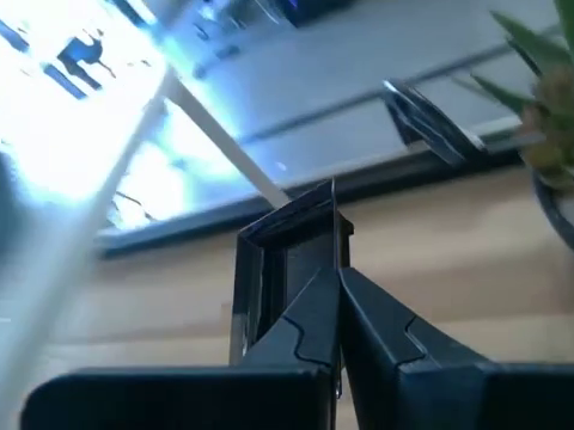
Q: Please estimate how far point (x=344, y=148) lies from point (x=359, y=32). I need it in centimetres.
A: 90.9
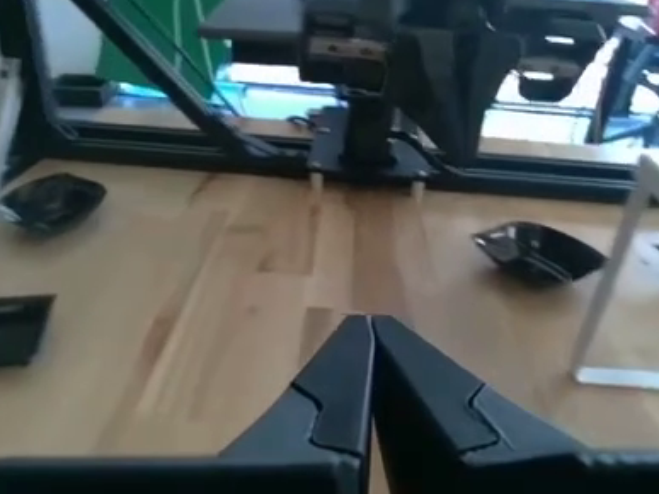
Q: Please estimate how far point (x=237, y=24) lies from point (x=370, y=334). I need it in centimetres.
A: 100.0
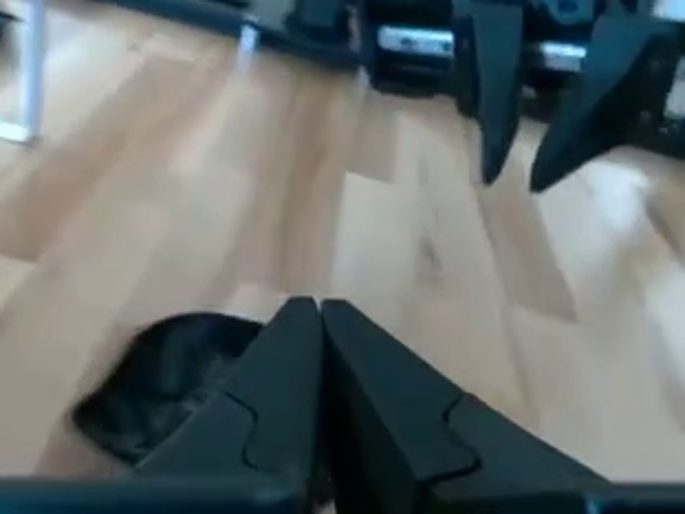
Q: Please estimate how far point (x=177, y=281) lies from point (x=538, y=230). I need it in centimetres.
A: 25.4
